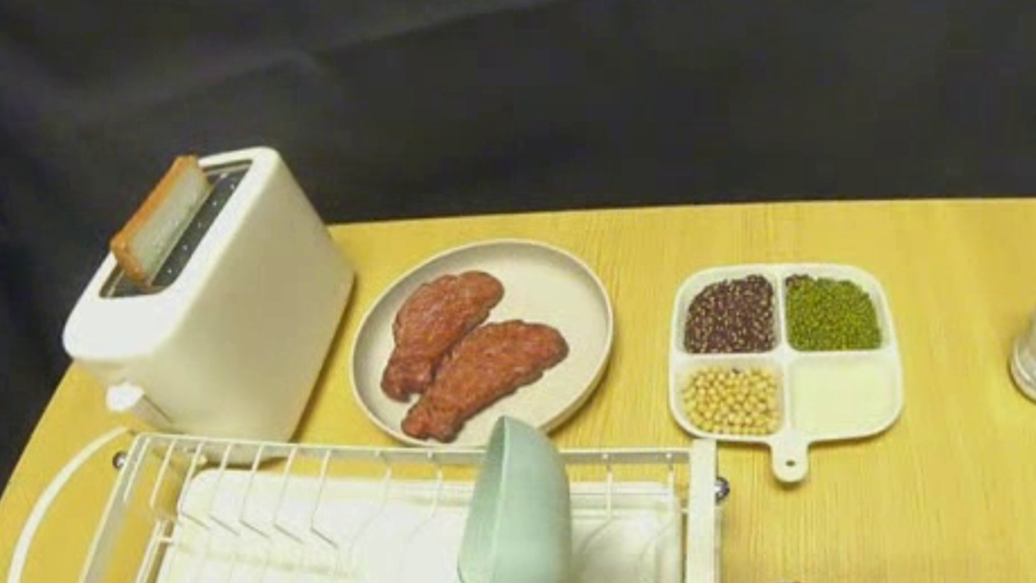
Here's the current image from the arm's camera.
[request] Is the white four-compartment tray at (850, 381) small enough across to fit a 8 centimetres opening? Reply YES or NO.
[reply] NO.
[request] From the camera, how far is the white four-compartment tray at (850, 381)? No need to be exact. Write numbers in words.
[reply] Forty-seven centimetres.
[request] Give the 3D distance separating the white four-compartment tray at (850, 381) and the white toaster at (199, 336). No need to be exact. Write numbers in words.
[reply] Forty-two centimetres.
